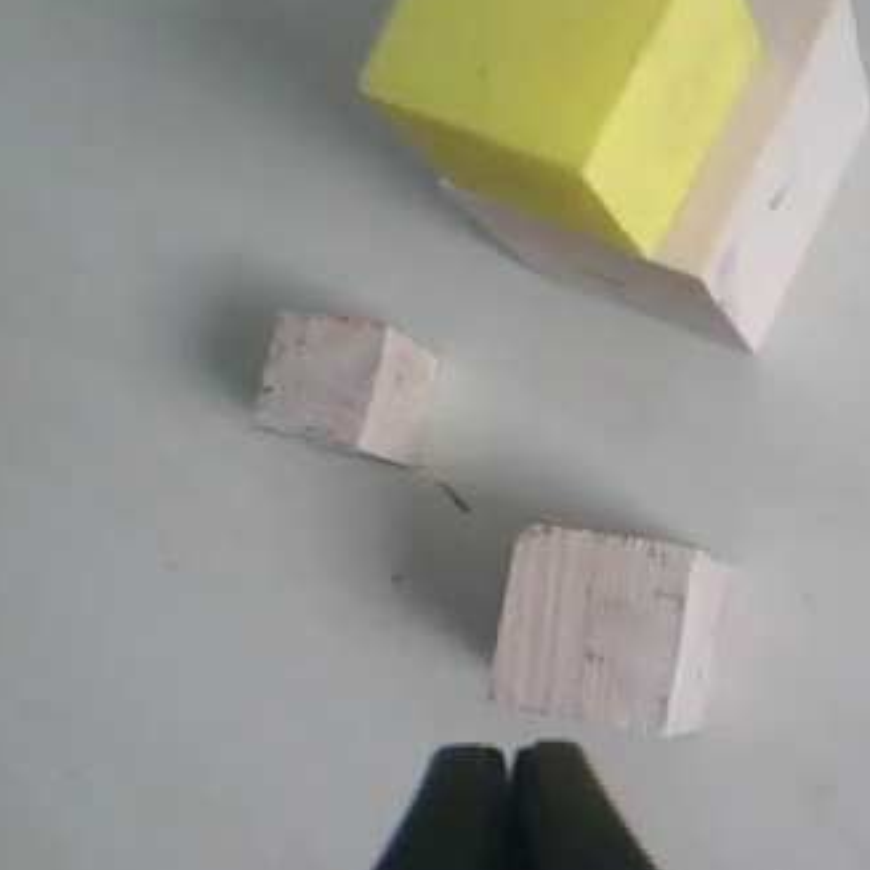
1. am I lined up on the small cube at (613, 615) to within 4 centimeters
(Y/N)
N
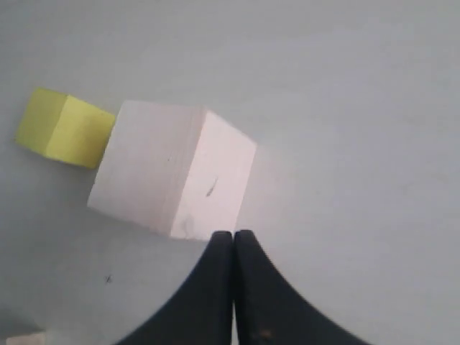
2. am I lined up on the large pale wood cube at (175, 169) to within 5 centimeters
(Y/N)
Y
